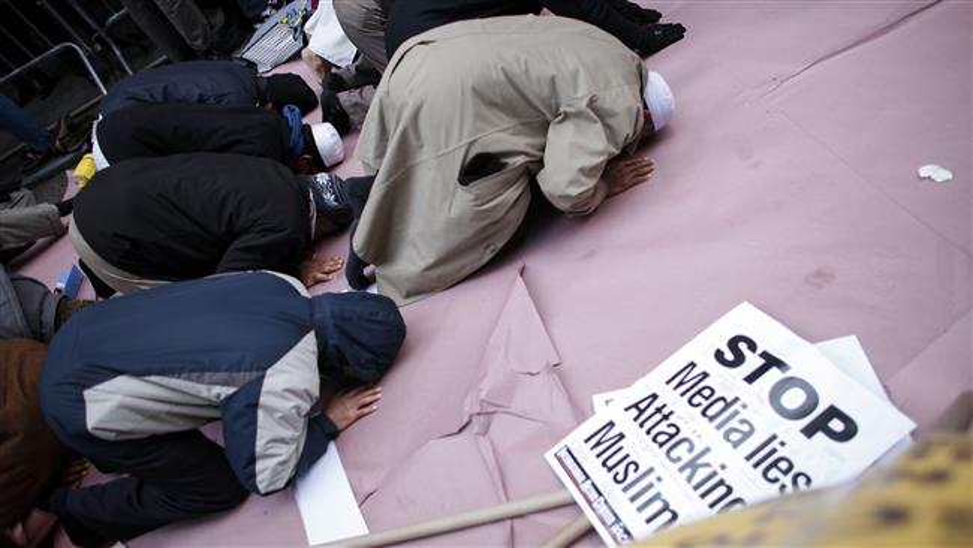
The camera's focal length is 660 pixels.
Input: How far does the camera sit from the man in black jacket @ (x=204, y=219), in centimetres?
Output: Close to 193.5 cm.
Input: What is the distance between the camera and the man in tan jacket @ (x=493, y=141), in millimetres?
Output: That's 1608 mm.
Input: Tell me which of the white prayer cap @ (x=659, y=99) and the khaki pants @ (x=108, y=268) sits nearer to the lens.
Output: Looks like the white prayer cap.
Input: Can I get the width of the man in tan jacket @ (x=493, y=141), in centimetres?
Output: 57.0 cm wide.
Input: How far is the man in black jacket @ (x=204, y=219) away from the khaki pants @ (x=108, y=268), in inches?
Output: 14.6 in
